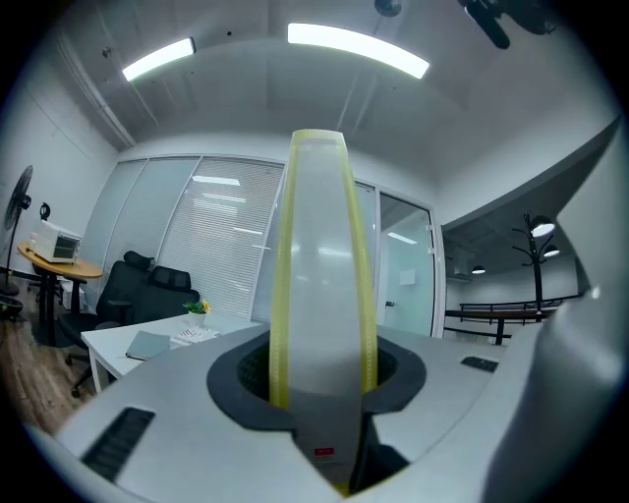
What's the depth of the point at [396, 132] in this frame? 1.78 m
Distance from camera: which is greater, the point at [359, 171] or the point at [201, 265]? The point at [359, 171]
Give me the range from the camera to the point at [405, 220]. 1.79 m
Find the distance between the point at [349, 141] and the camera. 1.75 m
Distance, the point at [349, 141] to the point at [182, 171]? 2.19 m
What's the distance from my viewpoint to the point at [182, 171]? 1.32 m
